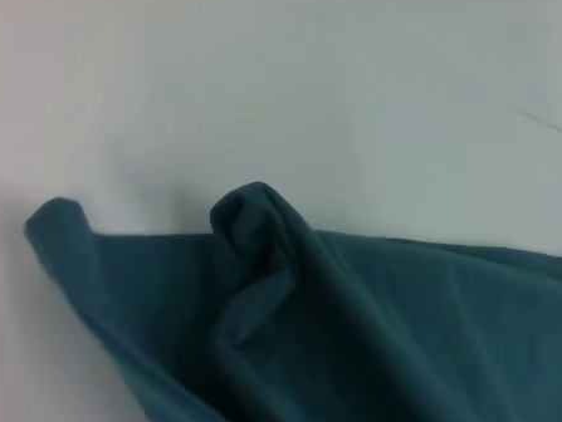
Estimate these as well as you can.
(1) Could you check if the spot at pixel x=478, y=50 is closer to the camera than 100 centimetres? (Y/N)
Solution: Y
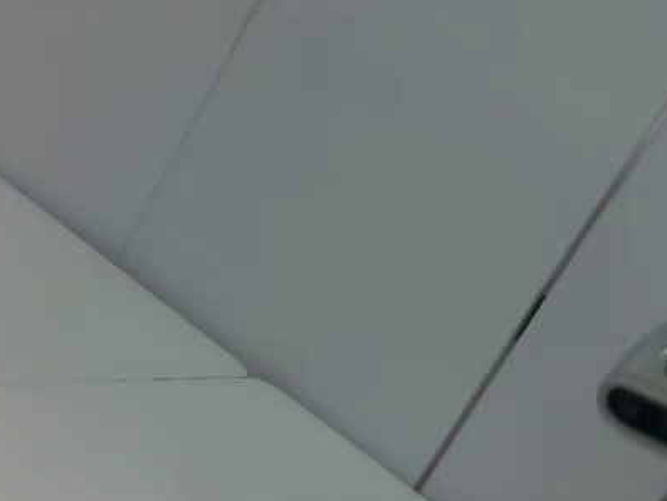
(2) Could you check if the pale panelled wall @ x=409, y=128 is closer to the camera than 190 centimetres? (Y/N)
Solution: Y
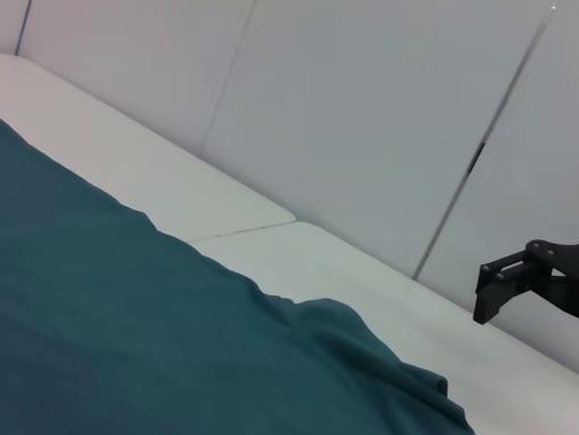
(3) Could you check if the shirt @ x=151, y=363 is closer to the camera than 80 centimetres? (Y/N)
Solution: Y
